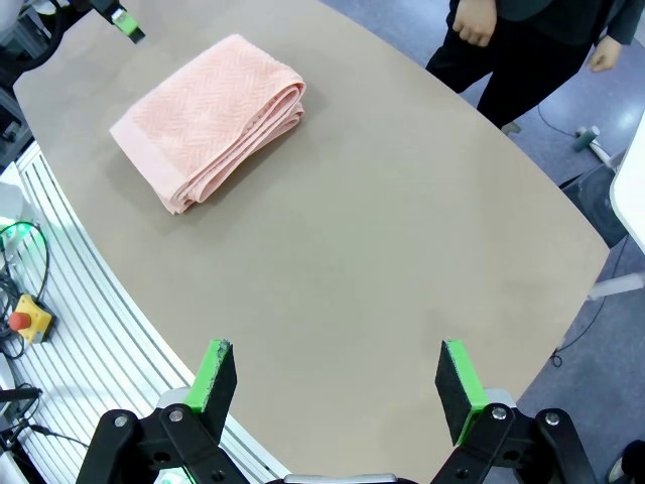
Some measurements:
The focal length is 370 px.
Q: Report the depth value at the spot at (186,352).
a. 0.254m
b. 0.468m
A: b
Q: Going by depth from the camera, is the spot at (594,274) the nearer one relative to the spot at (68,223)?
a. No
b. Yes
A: b
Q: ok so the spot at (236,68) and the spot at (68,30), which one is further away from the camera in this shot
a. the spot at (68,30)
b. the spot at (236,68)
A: a
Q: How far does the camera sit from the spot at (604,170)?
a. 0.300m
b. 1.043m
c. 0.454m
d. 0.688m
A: b
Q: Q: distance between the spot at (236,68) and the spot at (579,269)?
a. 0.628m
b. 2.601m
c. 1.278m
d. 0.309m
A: a
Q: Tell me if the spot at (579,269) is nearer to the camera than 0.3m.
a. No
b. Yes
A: a
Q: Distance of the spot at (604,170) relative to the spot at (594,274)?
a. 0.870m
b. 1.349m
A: a
